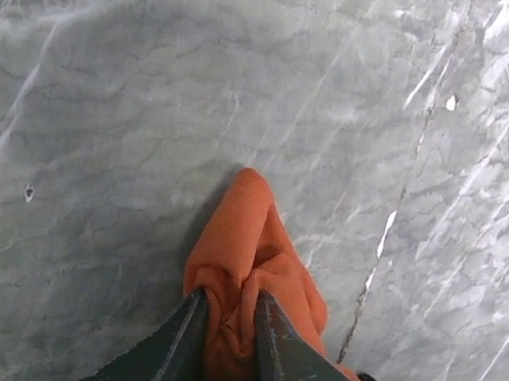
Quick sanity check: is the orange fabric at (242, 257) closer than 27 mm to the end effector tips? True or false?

true

